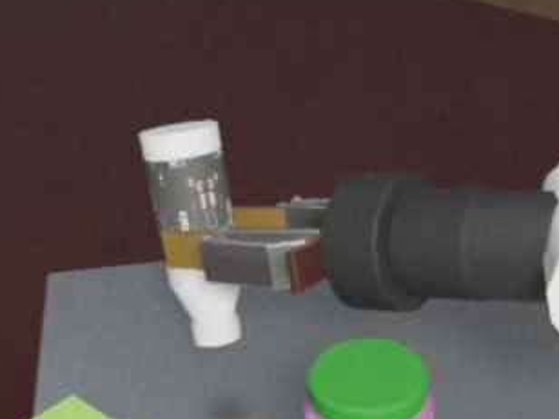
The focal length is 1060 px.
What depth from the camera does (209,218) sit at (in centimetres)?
65.8

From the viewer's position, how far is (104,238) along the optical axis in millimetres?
2523

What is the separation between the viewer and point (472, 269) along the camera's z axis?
531 millimetres

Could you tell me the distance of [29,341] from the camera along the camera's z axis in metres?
2.18

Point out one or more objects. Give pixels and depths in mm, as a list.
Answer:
- bottle (193, 207): 654 mm

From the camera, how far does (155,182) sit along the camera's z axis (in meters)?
0.66

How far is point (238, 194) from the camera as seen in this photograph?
8.779 feet
